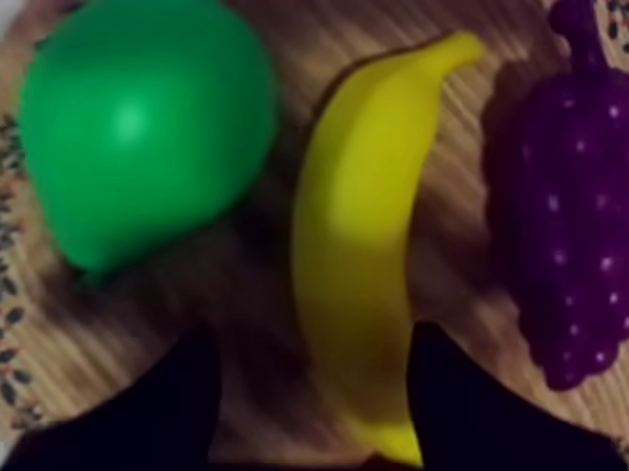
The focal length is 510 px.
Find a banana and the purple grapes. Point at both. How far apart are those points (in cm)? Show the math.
Banana: pixel (358, 251), depth ≈ 13.1 cm
Purple grapes: pixel (599, 198), depth ≈ 12.5 cm
Gap across the image ≈ 6.7 cm
Depth gap = 13.1 - 12.5 = 0.6 cm
Distance = √(gap across the image² + depth gap²) = √(6.7² + 0.6²) = 6.7 cm
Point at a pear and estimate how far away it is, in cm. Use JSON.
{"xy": [141, 125], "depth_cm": 9.6}
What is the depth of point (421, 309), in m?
0.17
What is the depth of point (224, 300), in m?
0.16
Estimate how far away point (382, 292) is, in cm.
13.5
